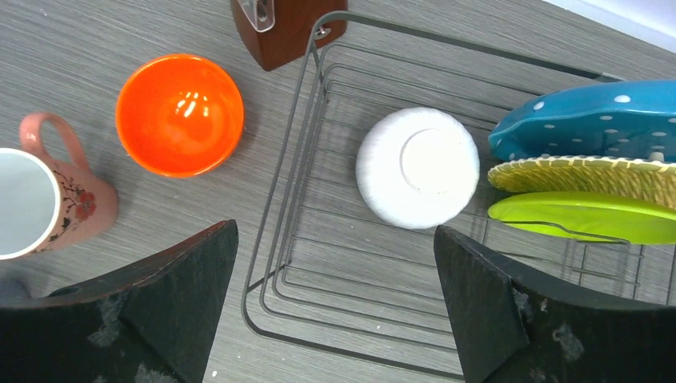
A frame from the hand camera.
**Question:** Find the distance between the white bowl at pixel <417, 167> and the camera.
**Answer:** 27.9 cm

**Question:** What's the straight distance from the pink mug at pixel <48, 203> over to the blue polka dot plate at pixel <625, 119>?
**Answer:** 46.9 cm

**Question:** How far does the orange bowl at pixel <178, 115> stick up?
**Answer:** 5.7 cm

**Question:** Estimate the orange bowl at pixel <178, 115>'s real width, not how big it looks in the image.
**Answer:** 11.2 cm

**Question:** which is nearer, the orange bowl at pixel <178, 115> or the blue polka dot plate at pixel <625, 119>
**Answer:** the blue polka dot plate

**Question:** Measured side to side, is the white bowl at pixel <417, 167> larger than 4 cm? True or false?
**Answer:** true

